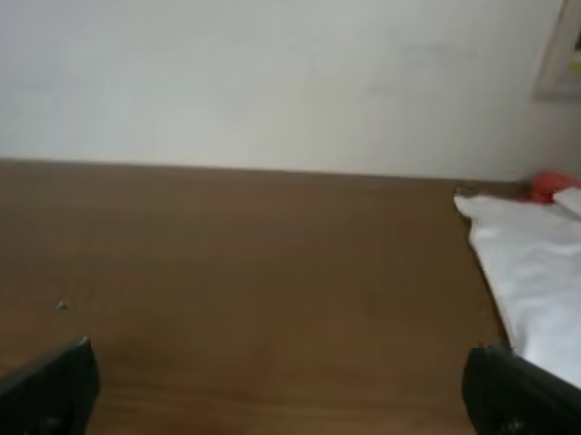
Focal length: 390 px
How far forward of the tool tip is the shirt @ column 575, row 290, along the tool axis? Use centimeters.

About 24.0 cm

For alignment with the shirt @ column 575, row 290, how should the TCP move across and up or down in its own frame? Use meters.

Right 0.281 m, down 0.148 m

